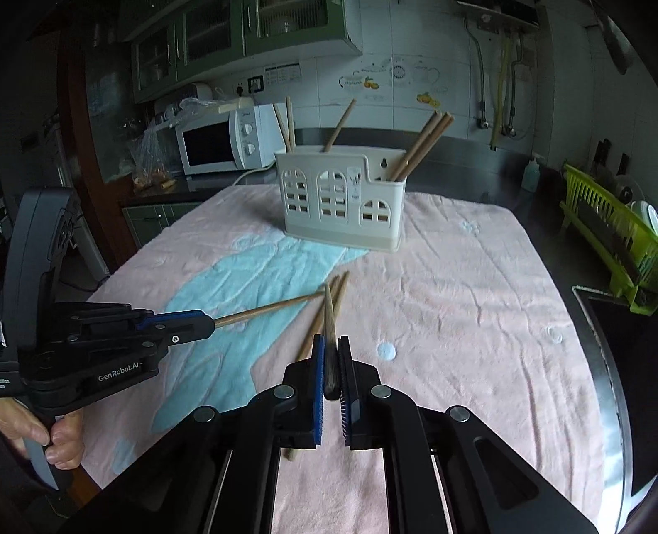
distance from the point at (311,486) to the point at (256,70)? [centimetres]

Approximately 141.2 centimetres.

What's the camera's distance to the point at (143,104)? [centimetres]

Approximately 93.0 centimetres.

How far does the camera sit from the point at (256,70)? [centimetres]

Approximately 93.0 centimetres.

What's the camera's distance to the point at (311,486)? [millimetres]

Approximately 139 millimetres.

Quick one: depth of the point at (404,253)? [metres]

Approximately 0.376 metres.

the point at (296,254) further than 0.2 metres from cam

Yep.

